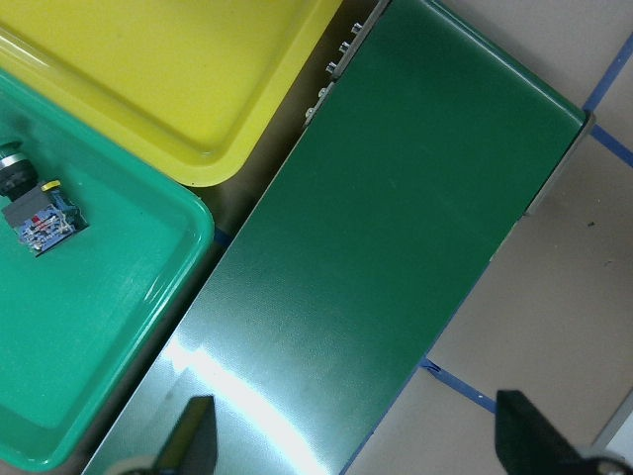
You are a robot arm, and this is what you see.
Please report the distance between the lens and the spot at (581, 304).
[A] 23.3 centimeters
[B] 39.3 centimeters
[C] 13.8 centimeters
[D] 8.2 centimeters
[B] 39.3 centimeters
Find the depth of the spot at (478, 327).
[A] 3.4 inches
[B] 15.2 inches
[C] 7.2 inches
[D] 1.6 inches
[B] 15.2 inches
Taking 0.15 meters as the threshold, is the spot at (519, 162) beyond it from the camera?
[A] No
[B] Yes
[B] Yes
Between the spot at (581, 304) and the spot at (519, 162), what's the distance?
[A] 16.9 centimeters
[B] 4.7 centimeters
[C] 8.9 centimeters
[A] 16.9 centimeters
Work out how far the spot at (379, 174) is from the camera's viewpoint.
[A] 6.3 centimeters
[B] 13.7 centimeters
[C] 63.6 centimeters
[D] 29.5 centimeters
[D] 29.5 centimeters
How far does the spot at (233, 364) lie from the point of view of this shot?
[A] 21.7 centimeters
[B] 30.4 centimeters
[B] 30.4 centimeters
